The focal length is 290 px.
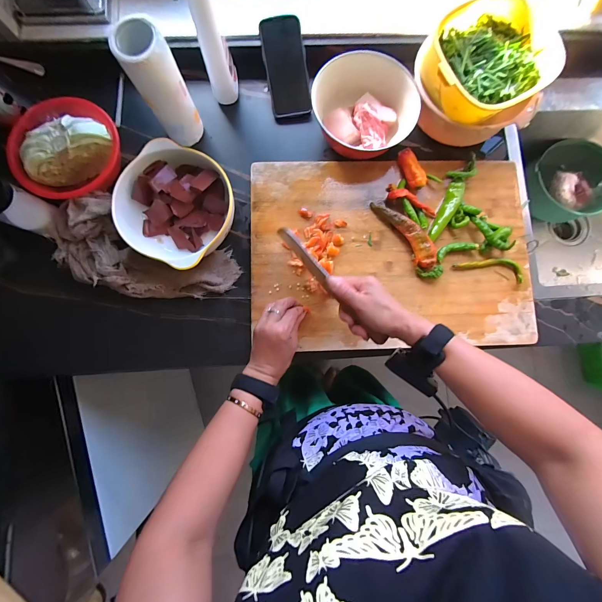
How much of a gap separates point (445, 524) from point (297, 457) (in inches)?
8.41

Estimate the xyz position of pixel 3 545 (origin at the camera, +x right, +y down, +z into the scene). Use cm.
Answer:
(-51.4, 41.9, 54.7)

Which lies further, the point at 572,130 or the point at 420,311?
the point at 572,130

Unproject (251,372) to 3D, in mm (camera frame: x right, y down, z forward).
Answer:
(-70, 100, 429)

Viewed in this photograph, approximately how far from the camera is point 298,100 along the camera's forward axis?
52.9cm

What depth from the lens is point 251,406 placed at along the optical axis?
0.405m

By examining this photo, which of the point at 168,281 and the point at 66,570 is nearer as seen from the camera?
the point at 168,281

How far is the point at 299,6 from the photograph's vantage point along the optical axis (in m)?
0.528

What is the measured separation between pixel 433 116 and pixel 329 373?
0.932 meters

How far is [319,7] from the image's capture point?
0.528 metres

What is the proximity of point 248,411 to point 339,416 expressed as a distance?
0.125 meters

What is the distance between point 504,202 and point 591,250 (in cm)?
42.4

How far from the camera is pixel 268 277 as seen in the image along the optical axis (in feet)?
1.671

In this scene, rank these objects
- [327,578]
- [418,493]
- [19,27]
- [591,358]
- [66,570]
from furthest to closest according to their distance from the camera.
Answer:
[591,358] → [66,570] → [19,27] → [418,493] → [327,578]

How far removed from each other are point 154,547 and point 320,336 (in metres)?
0.323

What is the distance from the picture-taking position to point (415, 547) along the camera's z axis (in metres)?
0.195

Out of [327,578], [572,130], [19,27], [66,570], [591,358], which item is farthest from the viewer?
[591,358]

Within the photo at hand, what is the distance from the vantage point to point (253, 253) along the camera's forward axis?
510mm

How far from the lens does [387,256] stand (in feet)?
1.678

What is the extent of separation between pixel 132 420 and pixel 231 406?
399 mm

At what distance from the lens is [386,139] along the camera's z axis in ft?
1.753

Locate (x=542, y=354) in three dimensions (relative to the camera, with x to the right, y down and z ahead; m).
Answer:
(0.987, 0.213, 1.180)

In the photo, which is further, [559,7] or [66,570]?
[66,570]
